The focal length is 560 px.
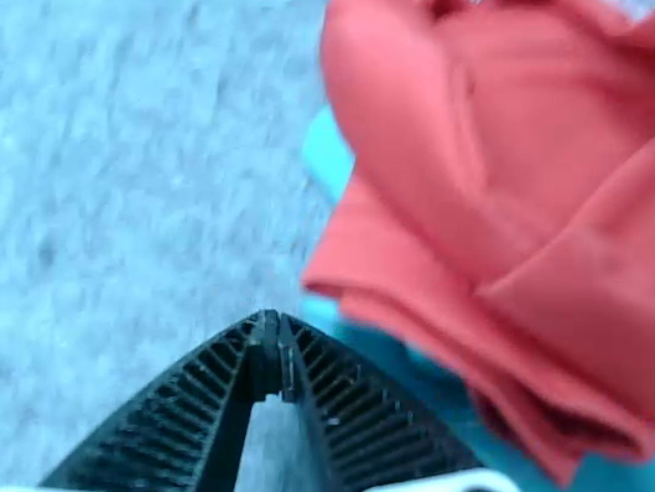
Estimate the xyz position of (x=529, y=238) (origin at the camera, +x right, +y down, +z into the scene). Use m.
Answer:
(0.028, -0.001, 0.081)

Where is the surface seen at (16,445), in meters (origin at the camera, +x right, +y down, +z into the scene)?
(-0.081, 0.052, 0.144)

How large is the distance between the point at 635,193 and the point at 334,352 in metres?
0.065

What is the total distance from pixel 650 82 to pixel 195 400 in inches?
4.34

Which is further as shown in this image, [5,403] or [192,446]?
[5,403]

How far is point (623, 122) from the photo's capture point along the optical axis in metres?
0.118

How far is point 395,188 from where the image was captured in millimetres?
98

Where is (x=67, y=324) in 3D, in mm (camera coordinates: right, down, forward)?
(-71, 21, 153)

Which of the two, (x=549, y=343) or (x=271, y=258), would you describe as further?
(x=271, y=258)

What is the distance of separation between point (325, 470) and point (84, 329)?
3.79 inches

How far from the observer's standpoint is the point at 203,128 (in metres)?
0.167

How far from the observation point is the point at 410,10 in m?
0.111

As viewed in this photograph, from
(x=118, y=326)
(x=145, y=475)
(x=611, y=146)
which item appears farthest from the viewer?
(x=118, y=326)

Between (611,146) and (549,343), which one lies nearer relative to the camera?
(549,343)

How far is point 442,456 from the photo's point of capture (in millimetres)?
84

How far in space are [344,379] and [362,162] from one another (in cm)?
4.0

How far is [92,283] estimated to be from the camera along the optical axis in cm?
15.6

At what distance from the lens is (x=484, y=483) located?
0.251ft

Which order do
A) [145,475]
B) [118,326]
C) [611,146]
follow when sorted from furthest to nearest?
1. [118,326]
2. [611,146]
3. [145,475]

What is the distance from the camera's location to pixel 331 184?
0.519 feet

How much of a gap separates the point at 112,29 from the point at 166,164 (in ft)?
0.169

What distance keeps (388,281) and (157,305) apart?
0.079 metres

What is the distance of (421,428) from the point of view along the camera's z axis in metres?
0.089
